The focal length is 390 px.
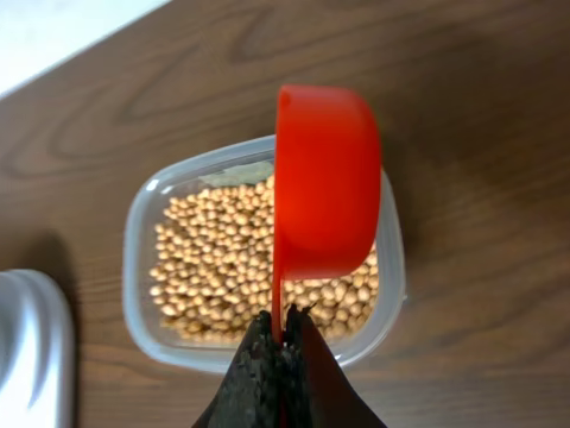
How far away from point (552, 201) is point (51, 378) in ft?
1.246

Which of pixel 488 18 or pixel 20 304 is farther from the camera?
pixel 20 304

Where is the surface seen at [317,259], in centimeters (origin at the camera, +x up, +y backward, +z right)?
(-1.1, -9.5, 0.8)

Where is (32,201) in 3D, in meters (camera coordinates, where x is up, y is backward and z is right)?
(0.014, -0.406, -0.275)

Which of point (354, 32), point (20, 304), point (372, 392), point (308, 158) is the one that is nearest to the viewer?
point (308, 158)

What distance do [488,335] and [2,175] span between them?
1.685ft

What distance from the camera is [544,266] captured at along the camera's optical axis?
20.6 cm

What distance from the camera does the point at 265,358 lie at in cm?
7.7

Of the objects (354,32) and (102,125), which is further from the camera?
(102,125)

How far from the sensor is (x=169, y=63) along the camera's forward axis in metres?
0.355

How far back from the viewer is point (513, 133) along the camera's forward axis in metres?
0.224

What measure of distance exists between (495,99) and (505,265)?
0.098m

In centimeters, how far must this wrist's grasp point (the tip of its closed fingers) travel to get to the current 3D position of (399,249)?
9.5

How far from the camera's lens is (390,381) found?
225 millimetres

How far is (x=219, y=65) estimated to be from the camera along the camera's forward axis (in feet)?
1.077

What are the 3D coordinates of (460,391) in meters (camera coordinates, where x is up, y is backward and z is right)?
(-0.096, -0.210, 0.094)

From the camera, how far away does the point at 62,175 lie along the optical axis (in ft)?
1.284

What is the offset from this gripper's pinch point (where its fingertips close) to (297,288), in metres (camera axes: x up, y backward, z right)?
(-0.007, -0.118, 0.010)

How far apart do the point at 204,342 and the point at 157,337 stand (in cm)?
2.7

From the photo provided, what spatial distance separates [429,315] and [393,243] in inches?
3.11

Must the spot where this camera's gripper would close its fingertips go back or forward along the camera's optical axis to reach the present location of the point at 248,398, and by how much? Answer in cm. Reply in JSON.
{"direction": "back", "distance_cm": 3.2}

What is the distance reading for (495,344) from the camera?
0.208 metres

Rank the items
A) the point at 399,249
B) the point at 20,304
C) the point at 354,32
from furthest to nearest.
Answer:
the point at 20,304
the point at 354,32
the point at 399,249

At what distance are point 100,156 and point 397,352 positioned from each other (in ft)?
1.042

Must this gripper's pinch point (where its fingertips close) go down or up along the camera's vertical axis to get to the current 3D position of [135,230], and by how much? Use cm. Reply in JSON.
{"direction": "up", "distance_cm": 2.4}

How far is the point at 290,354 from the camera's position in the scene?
0.076m

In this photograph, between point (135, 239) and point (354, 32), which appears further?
point (354, 32)
